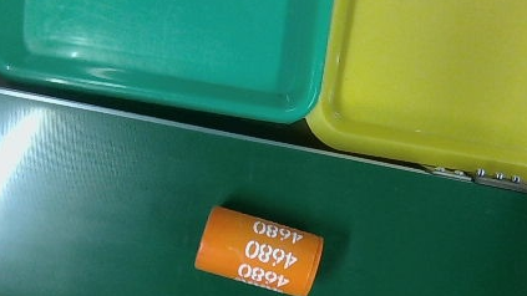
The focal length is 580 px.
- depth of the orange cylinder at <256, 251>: 0.401 metres
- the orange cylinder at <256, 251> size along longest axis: 0.082 metres
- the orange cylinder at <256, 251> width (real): 0.047 metres
